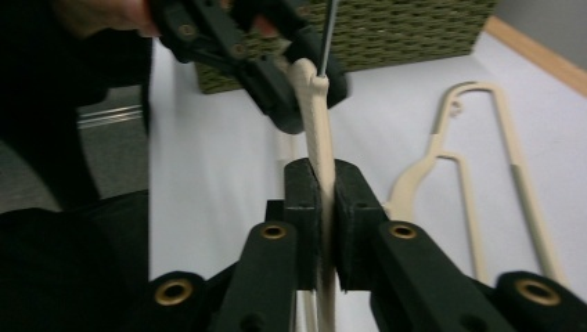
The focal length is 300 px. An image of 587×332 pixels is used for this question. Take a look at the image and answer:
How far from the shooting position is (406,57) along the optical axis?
1.291 feet

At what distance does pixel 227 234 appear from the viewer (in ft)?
0.78

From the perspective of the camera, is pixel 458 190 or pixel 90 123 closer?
pixel 458 190

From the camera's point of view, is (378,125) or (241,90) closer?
(378,125)

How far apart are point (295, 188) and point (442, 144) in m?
0.27

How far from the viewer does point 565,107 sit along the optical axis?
347 millimetres

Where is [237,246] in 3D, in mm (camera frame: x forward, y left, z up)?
(231, 43, -63)

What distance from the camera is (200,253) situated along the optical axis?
22.8cm

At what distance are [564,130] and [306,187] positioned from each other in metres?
0.37

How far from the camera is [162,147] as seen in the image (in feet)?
0.98

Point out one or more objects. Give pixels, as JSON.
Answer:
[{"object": "raised hanger", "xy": [314, 130]}]

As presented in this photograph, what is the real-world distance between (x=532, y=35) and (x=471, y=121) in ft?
4.49

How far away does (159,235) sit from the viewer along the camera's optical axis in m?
0.24

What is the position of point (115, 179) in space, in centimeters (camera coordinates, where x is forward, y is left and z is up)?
(112.2, 66.5, -5.0)

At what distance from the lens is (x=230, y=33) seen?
13.3cm

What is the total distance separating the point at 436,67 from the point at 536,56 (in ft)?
0.61

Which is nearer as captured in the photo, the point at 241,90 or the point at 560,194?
the point at 560,194

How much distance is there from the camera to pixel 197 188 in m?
0.27
